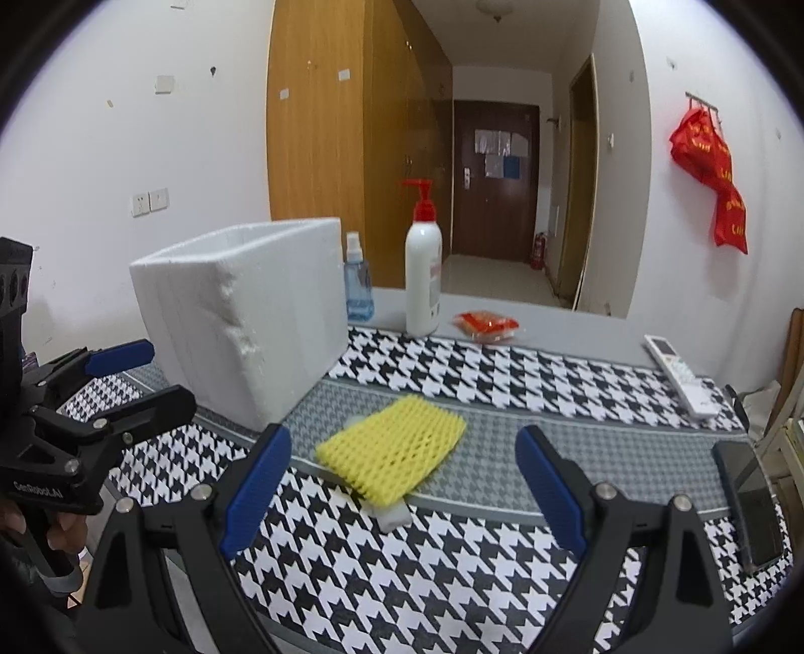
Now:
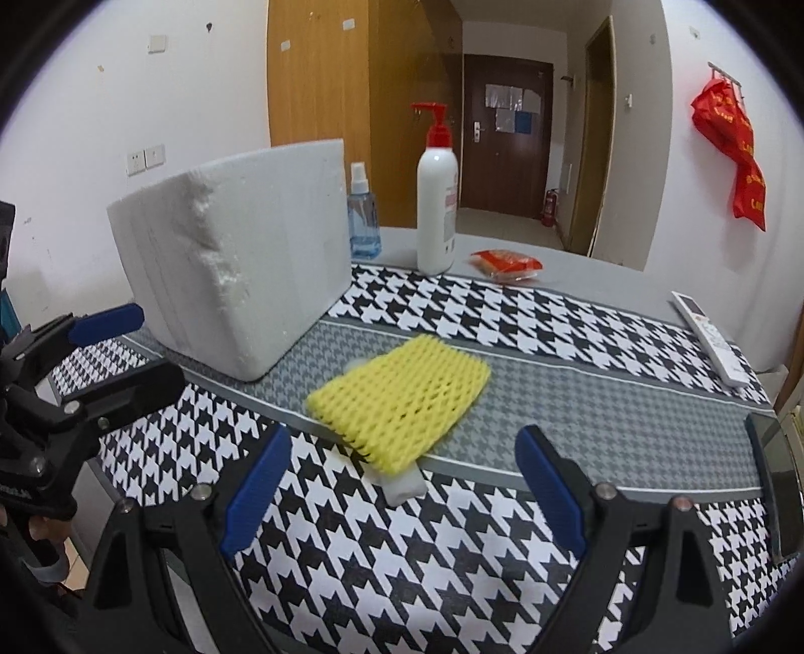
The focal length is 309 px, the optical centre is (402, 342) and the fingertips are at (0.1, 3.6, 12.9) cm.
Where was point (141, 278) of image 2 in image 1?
[164, 337]
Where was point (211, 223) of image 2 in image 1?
[235, 304]
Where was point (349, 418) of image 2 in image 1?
[350, 465]
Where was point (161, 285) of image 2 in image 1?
[184, 348]
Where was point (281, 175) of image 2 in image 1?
[289, 259]
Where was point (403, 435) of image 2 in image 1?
[393, 477]
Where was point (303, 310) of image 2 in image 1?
[308, 373]
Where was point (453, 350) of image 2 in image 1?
[435, 408]
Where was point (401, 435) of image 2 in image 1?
[391, 477]
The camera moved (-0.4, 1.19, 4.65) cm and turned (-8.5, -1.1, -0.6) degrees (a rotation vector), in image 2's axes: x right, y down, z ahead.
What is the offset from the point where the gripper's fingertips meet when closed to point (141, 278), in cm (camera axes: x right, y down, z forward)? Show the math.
In image 1: (164, 337)
Lens distortion: too large to triangulate
Depth ≈ 19.1 cm
Right of the camera ≈ -22.5 cm
Down from the camera ≈ -5.5 cm
From the fingertips = (right, down, depth) − fingertips = (-22.5, -5.5, 19.1) − (0.1, 3.6, 12.9) = (-22.6, -9.1, 6.2) cm
Would closing now pinch that exact spot? no
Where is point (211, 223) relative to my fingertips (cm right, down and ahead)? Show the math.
In image 1: (235, 304)
Lens distortion: too large to triangulate
Depth ≈ 14.1 cm
Right of the camera ≈ -10.8 cm
Down from the camera ≈ -6.8 cm
From the fingertips = (right, down, depth) − fingertips = (-10.8, -6.8, 14.1) − (0.1, 3.6, 12.9) = (-10.9, -10.4, 1.2) cm
Would closing now pinch that exact spot? no
